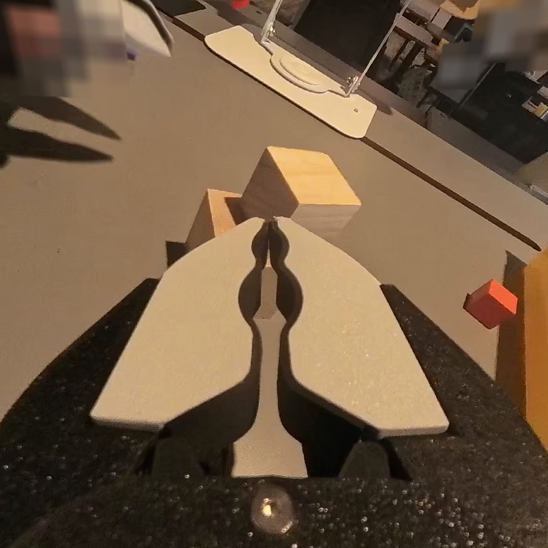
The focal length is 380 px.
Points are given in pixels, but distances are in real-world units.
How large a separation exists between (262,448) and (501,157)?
243.1cm

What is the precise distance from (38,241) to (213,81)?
0.880 feet

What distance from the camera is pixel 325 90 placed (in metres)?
0.480

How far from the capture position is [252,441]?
0.607 feet

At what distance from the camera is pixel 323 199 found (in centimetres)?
16.9

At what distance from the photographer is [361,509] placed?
0.051 m

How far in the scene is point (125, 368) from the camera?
72mm

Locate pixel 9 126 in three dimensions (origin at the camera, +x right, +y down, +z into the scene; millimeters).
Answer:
(-169, -95, 232)

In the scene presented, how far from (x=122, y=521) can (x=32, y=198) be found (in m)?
0.213

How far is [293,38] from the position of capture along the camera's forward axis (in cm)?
199.2

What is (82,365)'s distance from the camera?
72mm

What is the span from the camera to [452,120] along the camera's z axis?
2158 mm

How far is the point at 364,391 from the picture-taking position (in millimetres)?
70

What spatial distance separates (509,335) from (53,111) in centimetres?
40.0

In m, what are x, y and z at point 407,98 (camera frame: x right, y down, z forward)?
(1.341, -1.775, 3.674)

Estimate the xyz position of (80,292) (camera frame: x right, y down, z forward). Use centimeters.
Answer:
(-9.8, 0.8, 19.1)
